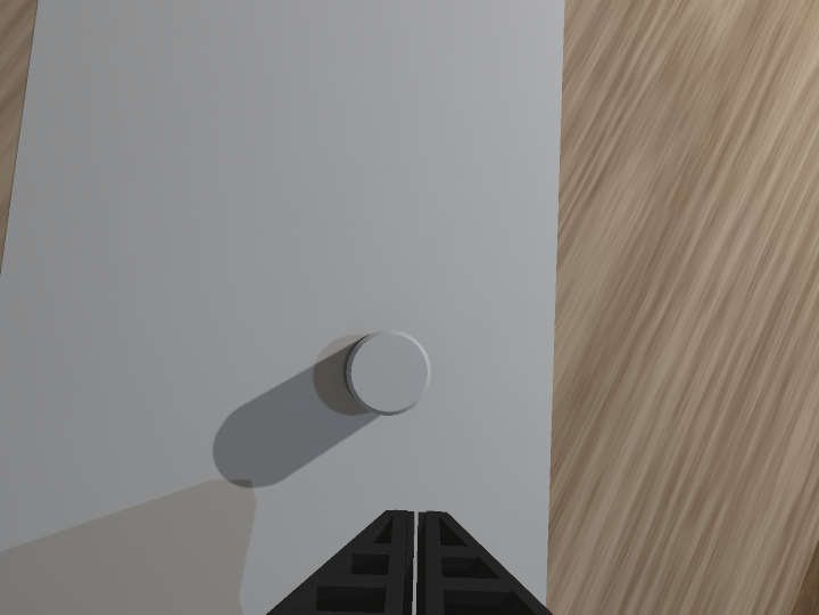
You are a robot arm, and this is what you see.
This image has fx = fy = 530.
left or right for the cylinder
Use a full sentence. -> The cylinder lies to the gripper's left.
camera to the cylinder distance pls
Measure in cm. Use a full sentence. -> Seen from the camera, the cylinder lies at a depth of 18 centimeters.
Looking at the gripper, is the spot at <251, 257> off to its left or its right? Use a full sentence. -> Compared with the jaws, the spot at <251, 257> is off to the left.
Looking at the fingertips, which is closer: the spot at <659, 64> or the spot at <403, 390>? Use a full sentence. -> Of the spot at <659, 64> and the spot at <403, 390>, the fingers are closer to the spot at <403, 390>.
